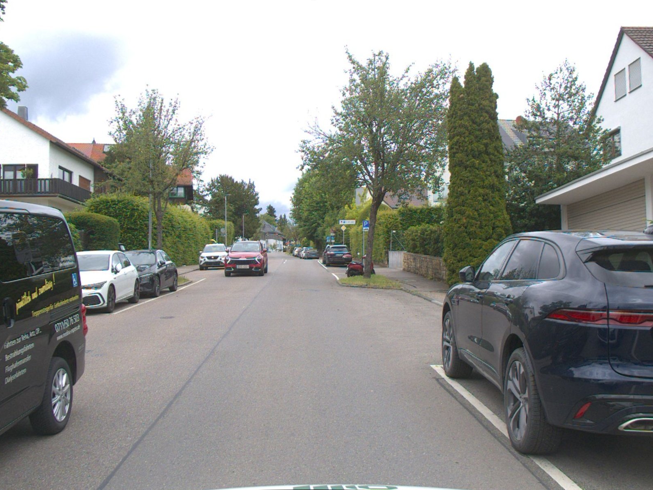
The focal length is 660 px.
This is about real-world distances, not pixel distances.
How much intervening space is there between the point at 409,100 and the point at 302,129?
5.62m

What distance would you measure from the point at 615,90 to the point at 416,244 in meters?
13.4

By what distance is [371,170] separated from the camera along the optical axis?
98.5 feet

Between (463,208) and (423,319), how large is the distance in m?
9.32

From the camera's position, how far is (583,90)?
23.3 meters

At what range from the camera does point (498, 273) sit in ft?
21.5

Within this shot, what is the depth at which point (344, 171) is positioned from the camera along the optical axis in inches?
1061

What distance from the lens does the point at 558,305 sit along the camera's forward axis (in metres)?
4.63

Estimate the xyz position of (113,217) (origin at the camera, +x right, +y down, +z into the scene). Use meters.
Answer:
(-9.90, -1.19, 30.34)

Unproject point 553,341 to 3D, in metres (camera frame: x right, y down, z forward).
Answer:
(1.57, 0.64, 4.60)

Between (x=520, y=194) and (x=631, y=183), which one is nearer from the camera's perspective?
(x=631, y=183)

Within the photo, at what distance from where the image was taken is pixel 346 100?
90.6 ft

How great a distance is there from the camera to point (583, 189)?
1999 cm

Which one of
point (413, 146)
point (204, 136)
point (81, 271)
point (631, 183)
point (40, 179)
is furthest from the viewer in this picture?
point (40, 179)

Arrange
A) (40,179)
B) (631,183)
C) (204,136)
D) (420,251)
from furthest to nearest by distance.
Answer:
(40,179) → (420,251) → (204,136) → (631,183)

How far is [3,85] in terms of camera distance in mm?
17463

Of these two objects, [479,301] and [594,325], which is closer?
[594,325]

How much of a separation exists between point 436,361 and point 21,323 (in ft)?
19.2

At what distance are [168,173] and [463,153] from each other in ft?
36.7

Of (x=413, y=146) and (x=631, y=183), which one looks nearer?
(x=631, y=183)

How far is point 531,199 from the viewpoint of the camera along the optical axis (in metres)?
23.6

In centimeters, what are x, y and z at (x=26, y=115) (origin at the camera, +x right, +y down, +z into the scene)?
(-2205, -909, 4789)

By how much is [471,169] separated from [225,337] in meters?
14.3
